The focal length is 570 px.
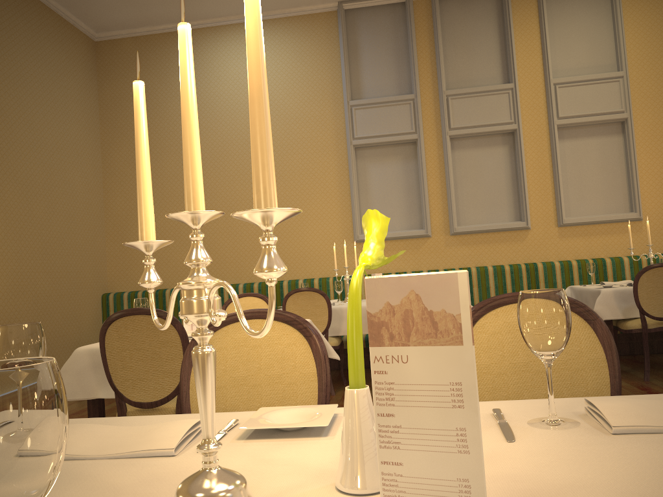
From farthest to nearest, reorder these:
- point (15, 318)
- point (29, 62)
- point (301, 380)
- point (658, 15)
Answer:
point (658, 15) > point (29, 62) > point (15, 318) > point (301, 380)

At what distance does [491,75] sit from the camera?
711 centimetres

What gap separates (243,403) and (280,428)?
596mm

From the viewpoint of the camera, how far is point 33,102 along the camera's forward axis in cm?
630

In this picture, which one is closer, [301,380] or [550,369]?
[550,369]

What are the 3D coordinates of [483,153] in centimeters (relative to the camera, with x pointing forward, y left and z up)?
(709, -187, 117)

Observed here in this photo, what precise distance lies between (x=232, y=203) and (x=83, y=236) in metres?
1.86

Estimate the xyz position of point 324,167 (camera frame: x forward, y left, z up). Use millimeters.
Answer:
(7263, 86, 1028)

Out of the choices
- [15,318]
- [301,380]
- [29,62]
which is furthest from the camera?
[29,62]

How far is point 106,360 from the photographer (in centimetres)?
271

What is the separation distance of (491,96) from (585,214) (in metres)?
1.82

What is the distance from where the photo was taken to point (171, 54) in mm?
7585

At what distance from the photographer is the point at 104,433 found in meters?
1.05

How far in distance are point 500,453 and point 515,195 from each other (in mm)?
6561

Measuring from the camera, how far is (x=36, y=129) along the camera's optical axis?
6318 mm

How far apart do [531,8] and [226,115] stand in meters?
4.02

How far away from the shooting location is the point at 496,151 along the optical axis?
7.07 meters

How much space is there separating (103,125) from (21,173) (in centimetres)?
189

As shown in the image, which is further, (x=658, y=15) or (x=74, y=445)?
(x=658, y=15)

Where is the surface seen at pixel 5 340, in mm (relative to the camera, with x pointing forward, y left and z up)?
(1076, 611, -173)

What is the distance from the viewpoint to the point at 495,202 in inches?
277

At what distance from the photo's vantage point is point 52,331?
6.31 m

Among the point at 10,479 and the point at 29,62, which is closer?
the point at 10,479
